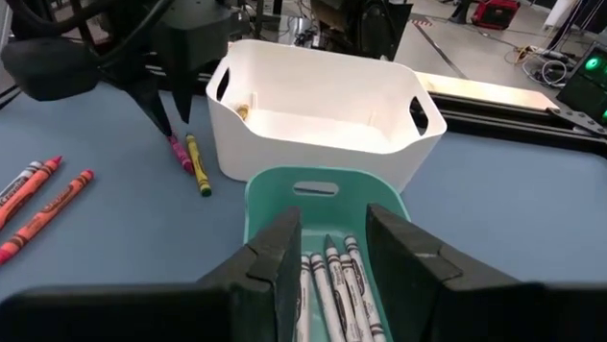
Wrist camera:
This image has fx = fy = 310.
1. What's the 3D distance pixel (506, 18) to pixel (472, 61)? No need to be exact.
128 cm
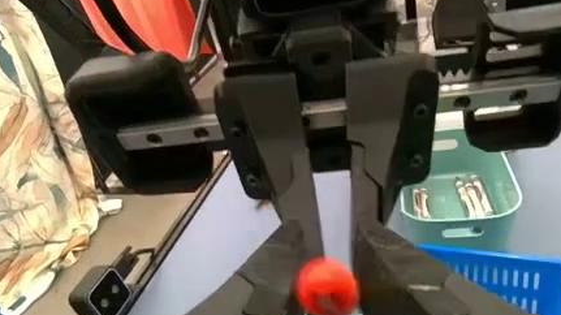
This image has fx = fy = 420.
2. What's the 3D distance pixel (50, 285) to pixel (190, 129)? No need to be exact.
198 cm
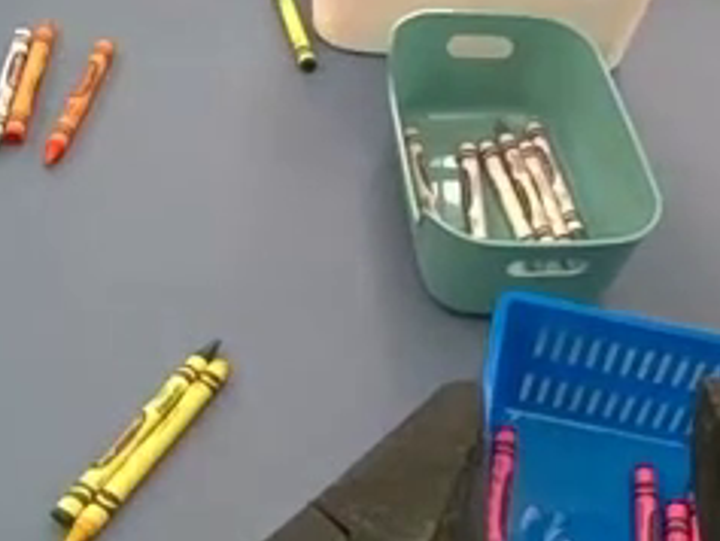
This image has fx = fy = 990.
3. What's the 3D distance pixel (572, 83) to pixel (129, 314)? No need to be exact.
24 cm
